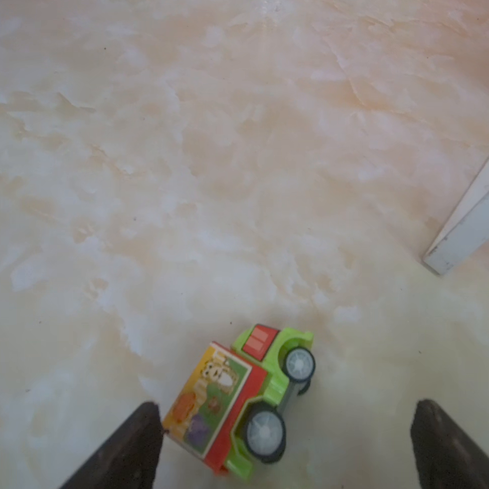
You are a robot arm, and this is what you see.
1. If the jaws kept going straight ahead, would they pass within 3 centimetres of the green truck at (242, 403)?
yes
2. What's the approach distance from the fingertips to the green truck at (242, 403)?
about 11 millimetres
